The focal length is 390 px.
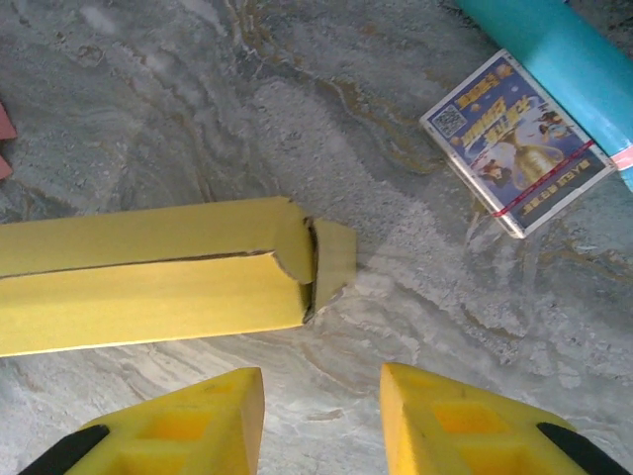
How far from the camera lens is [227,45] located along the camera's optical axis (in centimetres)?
26.1

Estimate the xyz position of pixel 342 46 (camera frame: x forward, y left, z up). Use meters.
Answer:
(0.246, -0.016, 0.123)

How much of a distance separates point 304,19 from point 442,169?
0.436 ft

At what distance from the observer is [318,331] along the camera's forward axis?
0.829 ft

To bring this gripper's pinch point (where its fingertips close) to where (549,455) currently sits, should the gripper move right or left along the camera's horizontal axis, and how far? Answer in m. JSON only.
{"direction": "right", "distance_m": 0.032}

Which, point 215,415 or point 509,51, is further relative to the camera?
point 509,51

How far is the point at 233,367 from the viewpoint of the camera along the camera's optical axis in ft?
0.869

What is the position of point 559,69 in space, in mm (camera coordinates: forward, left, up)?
(196, -124, 86)

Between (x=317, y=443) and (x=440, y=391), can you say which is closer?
(x=440, y=391)

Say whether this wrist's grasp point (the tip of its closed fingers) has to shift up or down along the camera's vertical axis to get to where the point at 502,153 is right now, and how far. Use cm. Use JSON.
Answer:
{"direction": "up", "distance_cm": 8.2}

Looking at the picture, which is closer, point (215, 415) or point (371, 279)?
point (215, 415)

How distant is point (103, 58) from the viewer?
0.916 feet

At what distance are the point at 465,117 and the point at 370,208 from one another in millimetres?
75

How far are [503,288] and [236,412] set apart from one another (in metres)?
0.205

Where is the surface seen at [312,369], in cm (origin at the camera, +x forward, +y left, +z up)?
(25.4, 0.4, -8.7)

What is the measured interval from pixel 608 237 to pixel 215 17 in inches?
11.19

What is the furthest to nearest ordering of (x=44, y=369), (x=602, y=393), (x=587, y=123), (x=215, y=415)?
(x=44, y=369)
(x=602, y=393)
(x=587, y=123)
(x=215, y=415)

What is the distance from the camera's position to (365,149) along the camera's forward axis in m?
0.245

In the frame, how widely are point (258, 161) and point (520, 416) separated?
222mm

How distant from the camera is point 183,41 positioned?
26.7 cm

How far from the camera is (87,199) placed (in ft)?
0.931

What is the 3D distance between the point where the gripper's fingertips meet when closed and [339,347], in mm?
161

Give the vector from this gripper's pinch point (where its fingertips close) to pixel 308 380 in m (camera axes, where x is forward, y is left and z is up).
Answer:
(0.161, 0.008, -0.059)

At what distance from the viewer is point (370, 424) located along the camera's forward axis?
0.811 feet

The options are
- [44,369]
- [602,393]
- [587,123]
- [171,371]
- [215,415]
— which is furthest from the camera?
[44,369]

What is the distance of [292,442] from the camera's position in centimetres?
25.8

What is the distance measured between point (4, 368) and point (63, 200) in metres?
0.143
